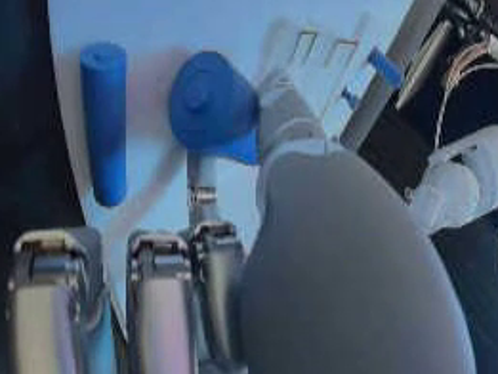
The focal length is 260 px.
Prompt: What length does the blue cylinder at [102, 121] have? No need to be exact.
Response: About 2 inches

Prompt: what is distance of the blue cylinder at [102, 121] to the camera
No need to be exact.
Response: About 3 inches

